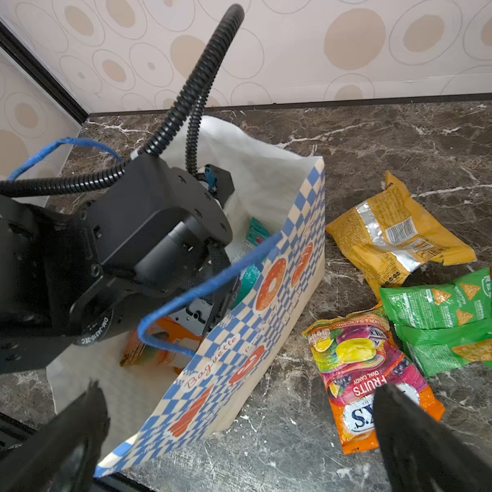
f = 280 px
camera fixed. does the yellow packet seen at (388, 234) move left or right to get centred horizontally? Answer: Left
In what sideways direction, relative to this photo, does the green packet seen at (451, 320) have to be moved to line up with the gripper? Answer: Left
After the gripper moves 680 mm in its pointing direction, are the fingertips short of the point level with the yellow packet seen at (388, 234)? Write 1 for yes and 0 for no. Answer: 0
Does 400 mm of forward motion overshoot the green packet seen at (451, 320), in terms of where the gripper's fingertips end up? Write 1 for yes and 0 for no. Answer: 1
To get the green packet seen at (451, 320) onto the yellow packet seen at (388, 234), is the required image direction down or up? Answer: Up
